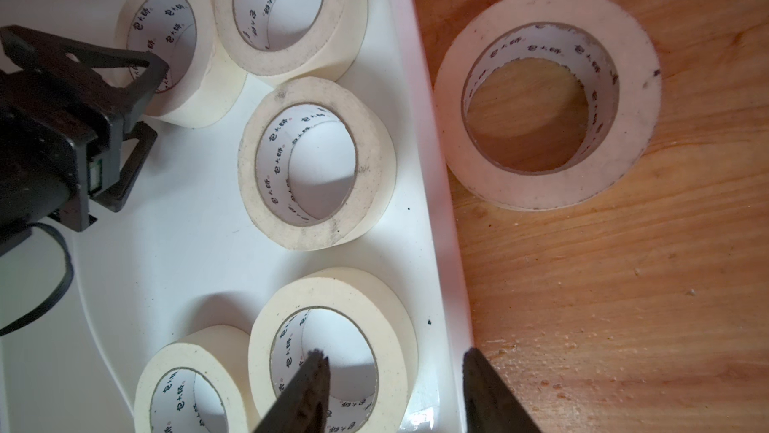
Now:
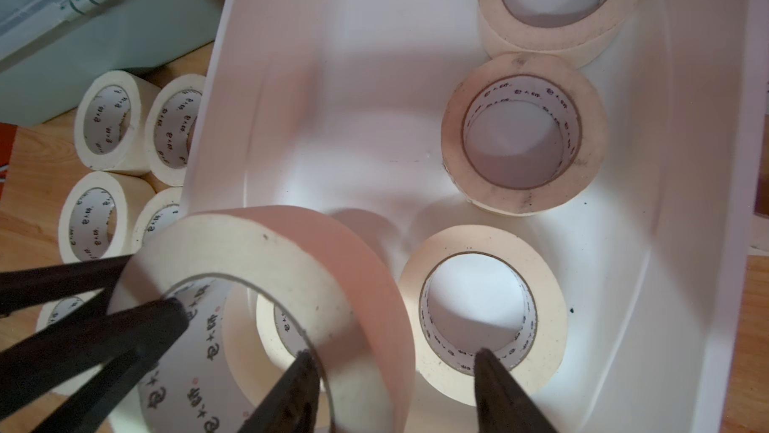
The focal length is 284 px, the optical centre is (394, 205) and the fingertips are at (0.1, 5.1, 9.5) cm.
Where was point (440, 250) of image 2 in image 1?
[274, 318]
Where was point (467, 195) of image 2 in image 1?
[285, 247]
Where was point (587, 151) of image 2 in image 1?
[366, 155]
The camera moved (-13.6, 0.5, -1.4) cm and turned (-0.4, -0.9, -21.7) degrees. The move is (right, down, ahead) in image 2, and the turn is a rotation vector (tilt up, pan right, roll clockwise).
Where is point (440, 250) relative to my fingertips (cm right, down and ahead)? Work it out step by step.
In image 1: (274, 318)
Lens distortion: small
With the camera's turn undone = (274, 318) rotated by (0.4, 0.9, 21.7) degrees = (247, 264)
Disparity in x = 247 - 440 = -193 px
Pixels from centre = 247 - 394 = -147 px
Depth = (focal length × move right - pixels from centre × move ahead) / disparity = (284 × (-13.6) - (-147) × (-1.4)) / (-193) = (-3862.4 - 205.8) / (-193) = -4068.2 / (-193) = 21.1 cm
Right of the camera ≈ 3.4 cm
Down from the camera ≈ 3.1 cm
From the fingertips = (right, down, depth) - fingertips = (3.4, 3.1, 21.1) - (0.1, 5.1, 9.5) = (3.3, -2.0, 11.6) cm
Is that point where the fingertips would close? no
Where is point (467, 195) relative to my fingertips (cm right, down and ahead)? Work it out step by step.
In image 1: (285, 247)
Lens distortion: small
With the camera's turn undone = (285, 247) rotated by (0.4, 0.9, 21.7) degrees = (283, 203)
Disparity in x = 283 - 467 = -184 px
Pixels from centre = 283 - 394 = -111 px
Depth = (focal length × move right - pixels from centre × move ahead) / disparity = (284 × (-13.6) - (-111) × (-1.4)) / (-184) = (-3862.4 - 155.4) / (-184) = -4017.8 / (-184) = 21.8 cm
Right of the camera = (x - centre x) × depth / focal length = (467 - 394) × 21.8 / 284 = 5.6 cm
Down from the camera = (y - centre y) × depth / focal length = (195 - 205) × 21.8 / 284 = -0.8 cm
From the fingertips = (right, down, depth) - fingertips = (5.6, -0.8, 21.8) - (0.1, 5.1, 9.5) = (5.5, -5.9, 12.3) cm
Is that point where the fingertips would close? no
